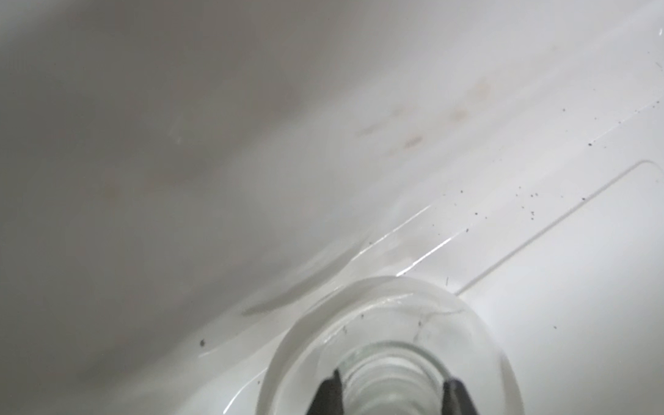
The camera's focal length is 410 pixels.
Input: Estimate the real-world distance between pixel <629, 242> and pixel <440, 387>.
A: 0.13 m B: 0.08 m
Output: A: 0.13 m
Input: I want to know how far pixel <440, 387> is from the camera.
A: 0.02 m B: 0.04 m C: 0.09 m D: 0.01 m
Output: C: 0.09 m
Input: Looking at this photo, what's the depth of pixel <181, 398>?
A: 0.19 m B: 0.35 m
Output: A: 0.19 m
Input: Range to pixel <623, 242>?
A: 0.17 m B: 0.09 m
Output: A: 0.17 m
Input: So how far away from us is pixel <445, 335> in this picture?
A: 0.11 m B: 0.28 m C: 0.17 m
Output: C: 0.17 m
